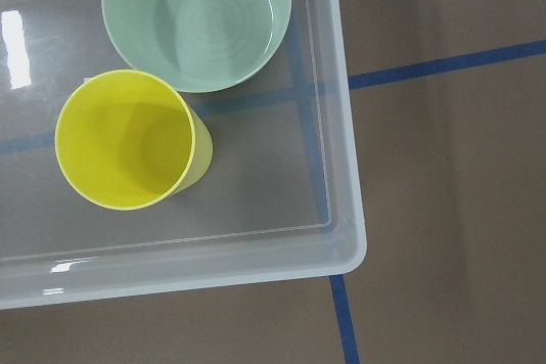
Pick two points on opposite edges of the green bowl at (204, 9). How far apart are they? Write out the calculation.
Real size ≈ 12.3 cm
Edge pixels: (102, 9), (289, 9)
Size in pixels = 289 - 102 = 187 px
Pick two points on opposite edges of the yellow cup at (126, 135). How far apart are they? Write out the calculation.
Real size ≈ 8.4 cm
Edge pixels: (97, 75), (159, 200)
Size in pixels = √((159 - 97)² + (200 - 75)²) = 140 px
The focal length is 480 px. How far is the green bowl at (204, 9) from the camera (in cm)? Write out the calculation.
Depth = focal length · real size / size in pixels = 480 · 12.3 / 187 = 31.6 cm
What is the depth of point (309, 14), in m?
0.341
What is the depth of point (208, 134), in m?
0.325
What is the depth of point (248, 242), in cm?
33.8
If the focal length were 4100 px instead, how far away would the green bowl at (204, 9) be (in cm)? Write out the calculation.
Depth = focal length · real size / size in pixels = 4100 · 12.3 / 187 = 269.7 cm
